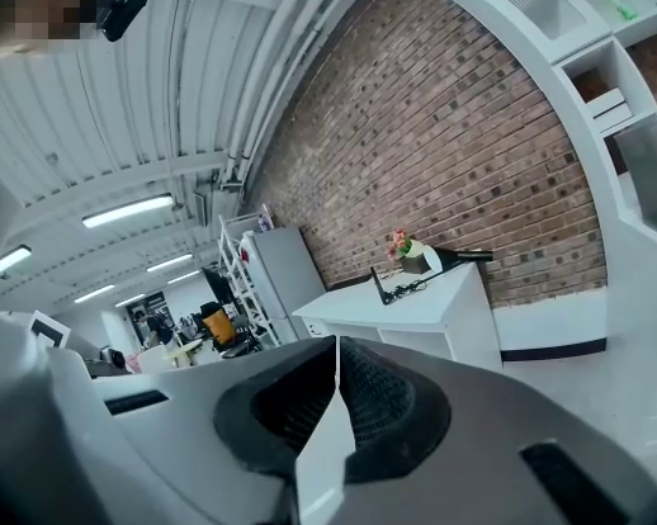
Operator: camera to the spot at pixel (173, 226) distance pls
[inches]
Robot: 132.4 in
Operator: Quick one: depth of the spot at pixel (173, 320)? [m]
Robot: 4.701 m
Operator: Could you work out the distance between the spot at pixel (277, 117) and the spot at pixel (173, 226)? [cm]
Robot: 328.6 cm
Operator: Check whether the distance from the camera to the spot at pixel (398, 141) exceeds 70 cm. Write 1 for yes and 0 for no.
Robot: 1
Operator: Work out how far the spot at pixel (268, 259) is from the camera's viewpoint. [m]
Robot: 1.761 m
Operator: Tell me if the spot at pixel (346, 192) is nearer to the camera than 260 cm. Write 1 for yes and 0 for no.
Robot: 1
